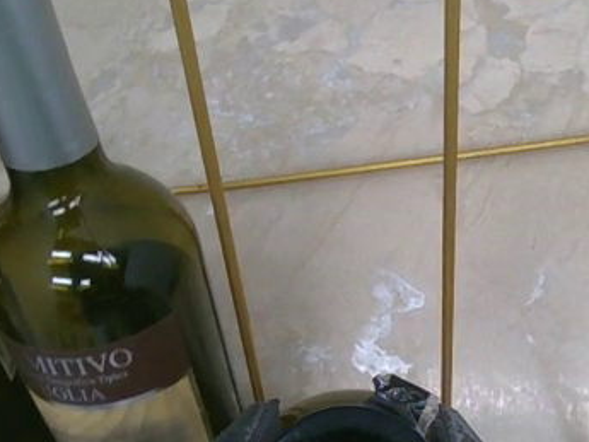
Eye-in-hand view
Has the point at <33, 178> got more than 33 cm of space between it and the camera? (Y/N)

N

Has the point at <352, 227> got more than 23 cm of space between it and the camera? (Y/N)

Y

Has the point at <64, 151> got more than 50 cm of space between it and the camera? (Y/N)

N

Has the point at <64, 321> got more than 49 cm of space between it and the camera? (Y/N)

N

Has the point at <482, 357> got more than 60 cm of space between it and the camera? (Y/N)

N

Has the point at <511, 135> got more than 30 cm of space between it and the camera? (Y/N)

Y

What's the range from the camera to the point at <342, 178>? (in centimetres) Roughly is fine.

The camera is 43 cm from the point at <342, 178>.

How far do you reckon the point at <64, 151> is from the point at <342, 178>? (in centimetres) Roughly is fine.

Somewhere around 22 cm.

